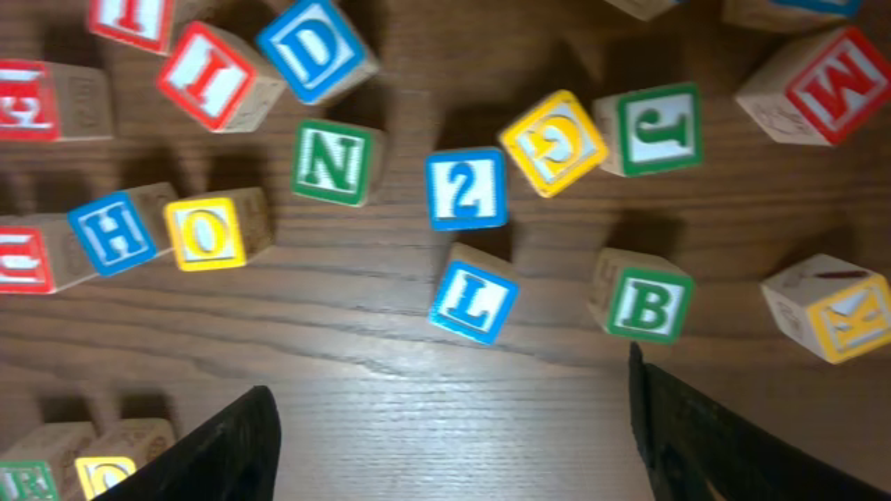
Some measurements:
If a zoomed-in crop is centered on the yellow block at (202, 220) and I want it on the green-faced block at (338, 148) instead, which way do I slide the crop, left or right?
Answer:
right
After rotating the image 180 degrees, does the green-faced block at (338, 148) appear to the left of the yellow block at (202, 220)?
Answer:
yes
